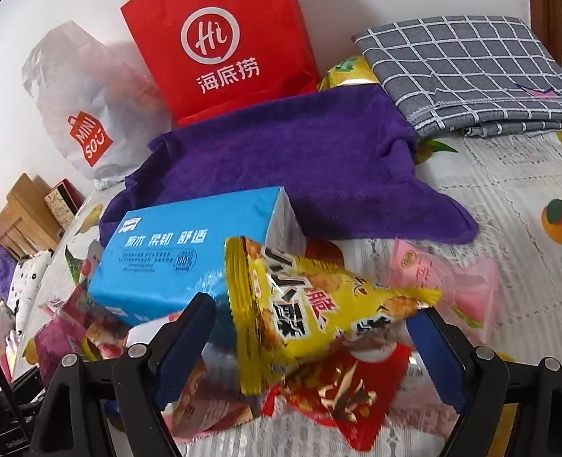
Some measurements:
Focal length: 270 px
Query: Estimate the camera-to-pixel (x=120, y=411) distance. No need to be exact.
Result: 45 mm
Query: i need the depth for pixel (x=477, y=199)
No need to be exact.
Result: 169 mm
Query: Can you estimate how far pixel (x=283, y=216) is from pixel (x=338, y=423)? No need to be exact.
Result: 118 mm
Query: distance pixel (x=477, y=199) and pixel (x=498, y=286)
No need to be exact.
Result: 79 mm
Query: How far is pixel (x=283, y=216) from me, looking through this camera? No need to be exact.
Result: 162 mm
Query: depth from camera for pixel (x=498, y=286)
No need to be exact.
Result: 122 mm
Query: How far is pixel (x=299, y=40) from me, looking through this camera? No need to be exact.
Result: 273 mm
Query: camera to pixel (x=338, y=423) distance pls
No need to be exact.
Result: 92 mm
